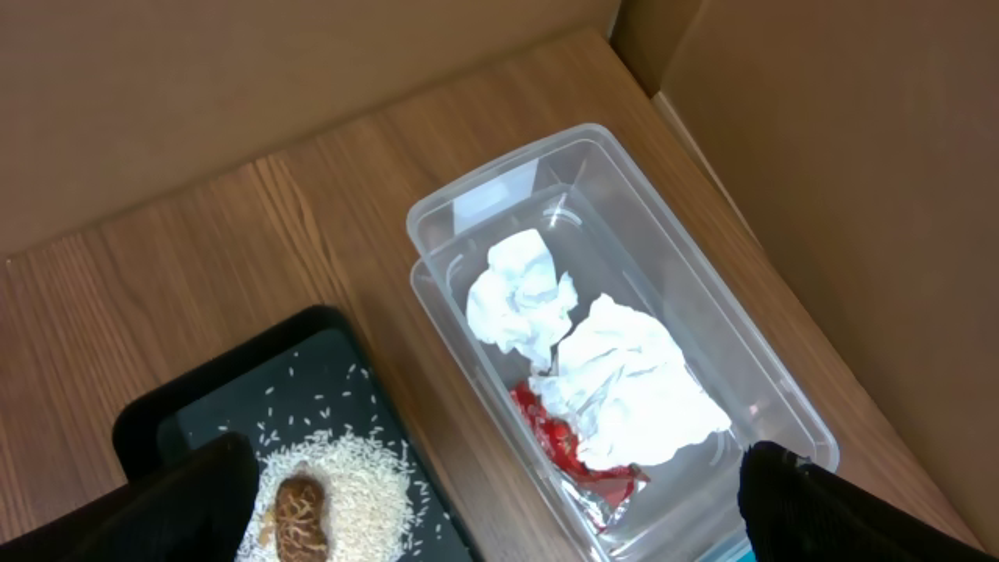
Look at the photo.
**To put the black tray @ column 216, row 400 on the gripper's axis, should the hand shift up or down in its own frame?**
For pointing at the black tray @ column 216, row 400, the required vertical shift in the gripper frame is down.

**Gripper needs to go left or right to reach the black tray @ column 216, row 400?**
For alignment with the black tray @ column 216, row 400, the direction of travel is left.

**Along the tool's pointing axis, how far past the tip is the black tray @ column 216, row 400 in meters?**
The forward distance from the fingertips along the tool axis to the black tray @ column 216, row 400 is 0.255 m.

